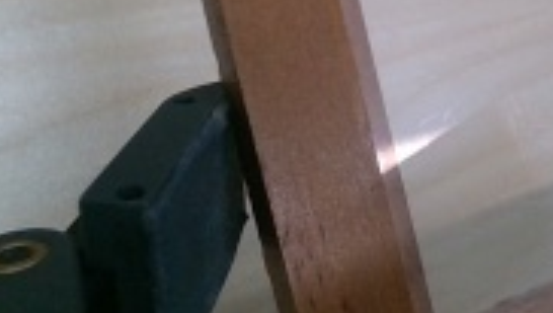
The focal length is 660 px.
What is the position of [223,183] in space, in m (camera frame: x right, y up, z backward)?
(-0.006, -0.003, -0.088)

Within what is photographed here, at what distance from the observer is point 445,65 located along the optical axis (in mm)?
181

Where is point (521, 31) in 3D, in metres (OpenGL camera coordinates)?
(0.076, 0.038, -0.194)

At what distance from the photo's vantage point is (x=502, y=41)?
0.190 meters

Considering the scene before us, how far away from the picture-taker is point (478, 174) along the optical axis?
0.565 feet

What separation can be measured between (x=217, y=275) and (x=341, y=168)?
0.068ft

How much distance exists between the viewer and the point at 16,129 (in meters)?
0.143

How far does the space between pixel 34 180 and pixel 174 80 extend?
0.036 metres

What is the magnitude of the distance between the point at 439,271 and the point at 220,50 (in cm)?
9.7

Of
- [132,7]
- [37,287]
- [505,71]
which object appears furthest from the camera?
[505,71]

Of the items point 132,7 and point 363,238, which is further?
point 132,7

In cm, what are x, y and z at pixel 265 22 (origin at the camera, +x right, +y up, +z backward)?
(-0.1, 1.7, -8.6)

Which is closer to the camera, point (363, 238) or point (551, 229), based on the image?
point (363, 238)

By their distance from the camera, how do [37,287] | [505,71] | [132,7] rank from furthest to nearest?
[505,71] → [132,7] → [37,287]

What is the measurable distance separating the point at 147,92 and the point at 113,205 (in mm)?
86

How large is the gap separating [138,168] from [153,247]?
0.010 meters

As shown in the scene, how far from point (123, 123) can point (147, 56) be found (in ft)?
0.057

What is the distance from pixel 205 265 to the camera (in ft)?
0.276

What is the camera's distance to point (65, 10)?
15.4cm

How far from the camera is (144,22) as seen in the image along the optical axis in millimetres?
159

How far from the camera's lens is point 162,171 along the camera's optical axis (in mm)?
76

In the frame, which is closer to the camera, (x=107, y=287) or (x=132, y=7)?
(x=107, y=287)

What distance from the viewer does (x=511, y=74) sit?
18.8cm
